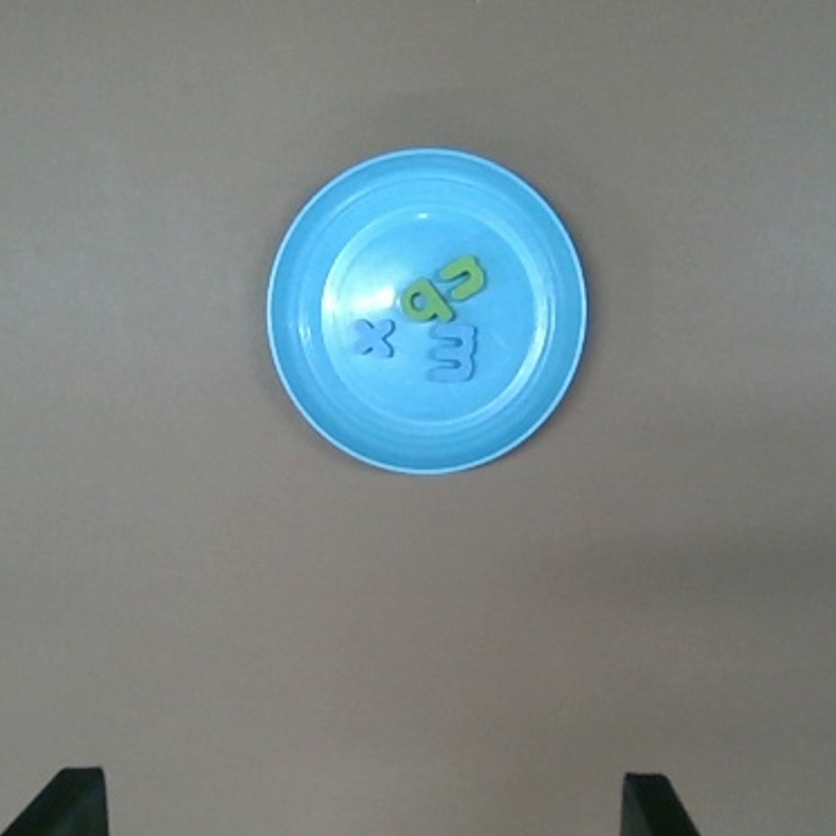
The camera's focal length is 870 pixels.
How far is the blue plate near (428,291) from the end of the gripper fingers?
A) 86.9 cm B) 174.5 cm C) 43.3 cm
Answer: C)
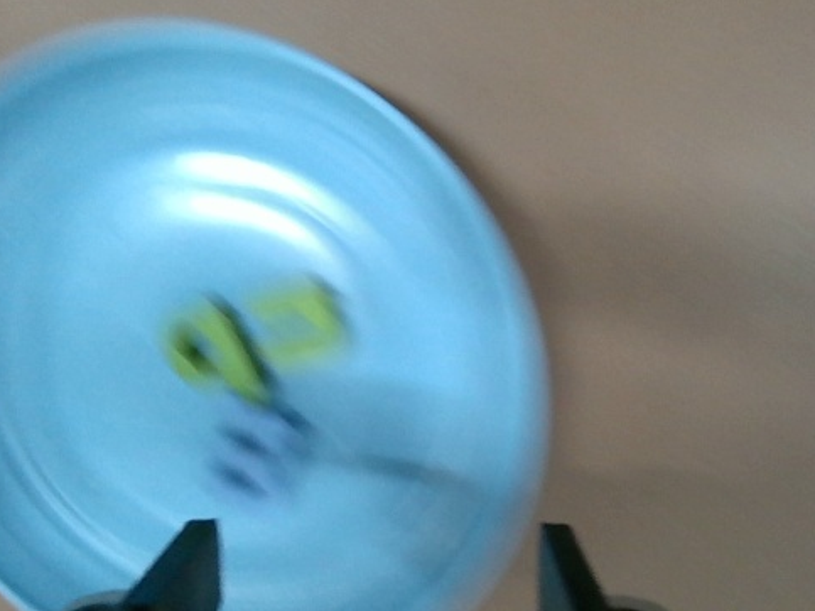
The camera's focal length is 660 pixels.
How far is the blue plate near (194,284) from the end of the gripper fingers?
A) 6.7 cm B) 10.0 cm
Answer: B)
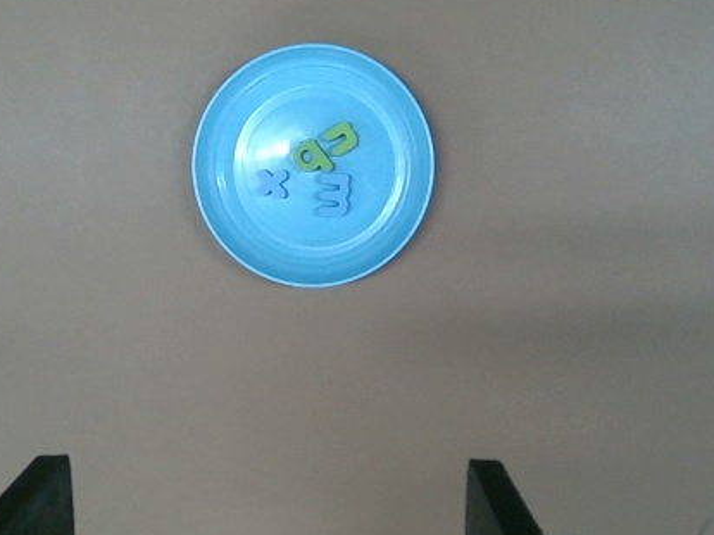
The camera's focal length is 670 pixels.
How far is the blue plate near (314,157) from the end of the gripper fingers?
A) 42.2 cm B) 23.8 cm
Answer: A)
